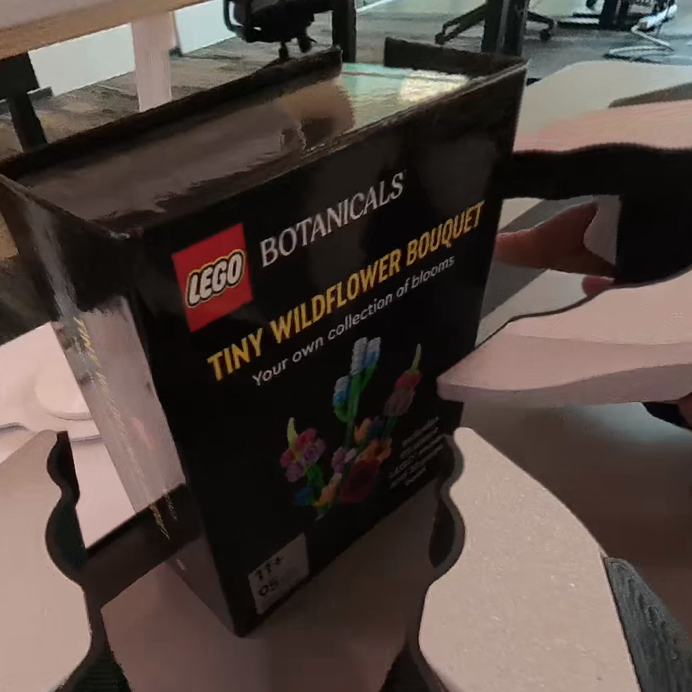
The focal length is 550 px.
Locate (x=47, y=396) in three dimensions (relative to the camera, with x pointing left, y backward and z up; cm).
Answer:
(14.4, -24.8, -2.4)

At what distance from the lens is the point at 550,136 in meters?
0.205

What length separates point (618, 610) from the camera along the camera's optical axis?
7.7cm

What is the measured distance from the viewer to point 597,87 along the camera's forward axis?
0.628m

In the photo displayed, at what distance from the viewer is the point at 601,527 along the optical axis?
0.653 ft

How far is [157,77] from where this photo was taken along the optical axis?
247 millimetres

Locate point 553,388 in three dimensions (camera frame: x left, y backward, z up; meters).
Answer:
(-0.048, -0.142, -0.012)

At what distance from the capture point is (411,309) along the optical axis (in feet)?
0.516

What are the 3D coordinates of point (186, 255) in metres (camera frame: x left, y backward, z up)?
(0.028, -0.097, 0.015)

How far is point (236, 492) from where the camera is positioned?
0.132 meters

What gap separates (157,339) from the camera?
100 millimetres

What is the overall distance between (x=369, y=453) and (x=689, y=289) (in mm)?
87

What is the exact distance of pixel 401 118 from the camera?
5.00 inches
